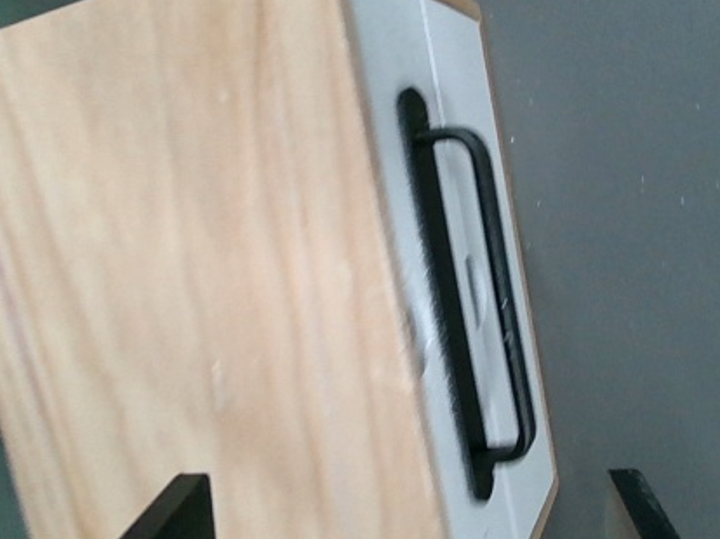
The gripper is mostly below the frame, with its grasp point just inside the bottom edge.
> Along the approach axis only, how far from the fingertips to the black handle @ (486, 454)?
163 millimeters
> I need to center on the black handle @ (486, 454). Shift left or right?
right
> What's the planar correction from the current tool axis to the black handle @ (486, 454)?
right 26 millimeters, down 47 millimeters
